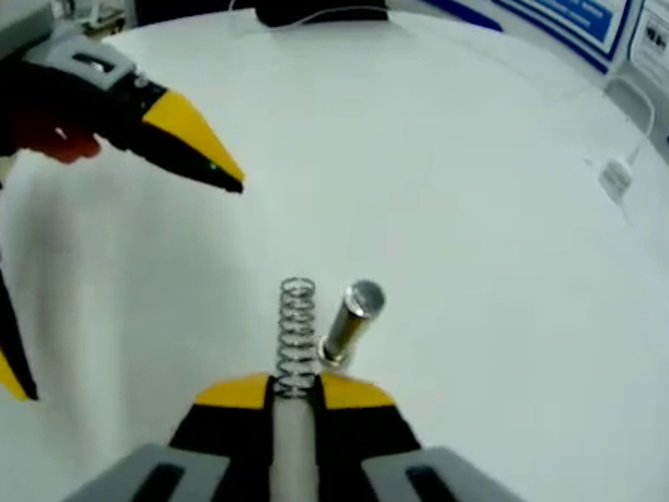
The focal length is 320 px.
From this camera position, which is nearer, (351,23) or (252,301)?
(252,301)

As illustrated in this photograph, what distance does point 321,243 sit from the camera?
0.17 meters

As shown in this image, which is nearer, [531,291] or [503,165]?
[531,291]

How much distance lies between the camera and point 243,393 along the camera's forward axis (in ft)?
0.28

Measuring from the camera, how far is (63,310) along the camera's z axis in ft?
0.39

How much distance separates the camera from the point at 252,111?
22.8 cm

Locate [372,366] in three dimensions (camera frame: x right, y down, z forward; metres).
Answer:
(0.018, 0.051, 0.133)

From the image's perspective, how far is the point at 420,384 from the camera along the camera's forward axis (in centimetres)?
13.1

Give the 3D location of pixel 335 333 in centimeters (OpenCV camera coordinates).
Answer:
(0.1, 2.9, 10.7)

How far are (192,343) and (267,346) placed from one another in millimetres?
34

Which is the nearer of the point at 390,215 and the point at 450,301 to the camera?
the point at 450,301

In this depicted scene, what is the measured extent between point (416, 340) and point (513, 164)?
18.9cm

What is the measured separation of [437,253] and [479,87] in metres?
0.27

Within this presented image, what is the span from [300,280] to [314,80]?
0.21 meters

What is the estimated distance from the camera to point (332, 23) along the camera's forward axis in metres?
0.40

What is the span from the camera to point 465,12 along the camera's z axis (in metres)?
2.08

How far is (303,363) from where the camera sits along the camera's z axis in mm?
127
